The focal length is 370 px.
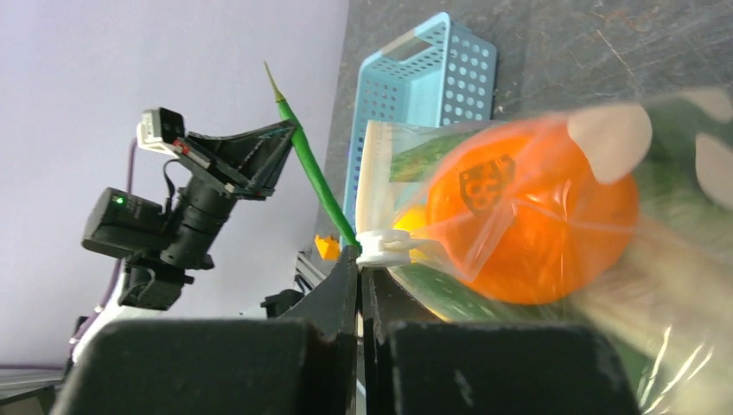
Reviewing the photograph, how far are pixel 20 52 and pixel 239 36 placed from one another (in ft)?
1.274

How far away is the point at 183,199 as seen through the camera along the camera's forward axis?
16.11 inches

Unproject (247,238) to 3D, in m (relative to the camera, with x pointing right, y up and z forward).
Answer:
(-0.286, -0.072, 0.912)

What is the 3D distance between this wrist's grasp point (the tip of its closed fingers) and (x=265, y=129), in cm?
29.4

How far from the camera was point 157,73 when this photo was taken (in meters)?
0.764

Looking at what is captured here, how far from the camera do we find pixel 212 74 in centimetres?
81.0

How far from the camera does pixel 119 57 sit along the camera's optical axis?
2.400 feet

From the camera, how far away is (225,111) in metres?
0.834

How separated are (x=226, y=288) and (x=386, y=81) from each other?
0.631 meters

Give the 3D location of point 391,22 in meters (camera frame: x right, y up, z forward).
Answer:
(0.048, 0.335, 0.670)

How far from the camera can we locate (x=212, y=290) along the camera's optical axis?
2.935 feet

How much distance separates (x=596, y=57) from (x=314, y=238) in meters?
0.764

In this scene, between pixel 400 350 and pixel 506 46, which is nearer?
pixel 400 350

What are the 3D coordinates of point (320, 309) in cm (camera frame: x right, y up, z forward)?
(-1.0, -2.3, 8.3)

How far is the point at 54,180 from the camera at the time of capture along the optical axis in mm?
720

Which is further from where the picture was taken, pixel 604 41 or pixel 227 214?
pixel 227 214

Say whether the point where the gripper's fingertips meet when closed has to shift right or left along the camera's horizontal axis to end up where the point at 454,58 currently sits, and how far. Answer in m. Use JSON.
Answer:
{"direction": "right", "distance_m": 0.098}

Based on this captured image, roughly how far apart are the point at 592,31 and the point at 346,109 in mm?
530

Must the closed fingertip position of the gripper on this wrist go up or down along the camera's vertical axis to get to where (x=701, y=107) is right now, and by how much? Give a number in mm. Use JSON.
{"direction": "up", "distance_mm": 88}

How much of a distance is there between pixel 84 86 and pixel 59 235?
0.300 m

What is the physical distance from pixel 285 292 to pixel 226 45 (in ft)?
1.808

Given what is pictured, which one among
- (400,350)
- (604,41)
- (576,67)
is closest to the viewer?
(400,350)

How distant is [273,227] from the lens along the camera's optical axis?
0.938 metres

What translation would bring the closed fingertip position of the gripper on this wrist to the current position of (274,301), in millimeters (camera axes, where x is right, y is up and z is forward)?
(-154, -142, 493)

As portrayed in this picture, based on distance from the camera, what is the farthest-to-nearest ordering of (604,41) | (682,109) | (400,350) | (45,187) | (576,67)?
(45,187), (576,67), (604,41), (682,109), (400,350)

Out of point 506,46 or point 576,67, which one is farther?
point 506,46

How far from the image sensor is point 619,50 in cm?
31.7
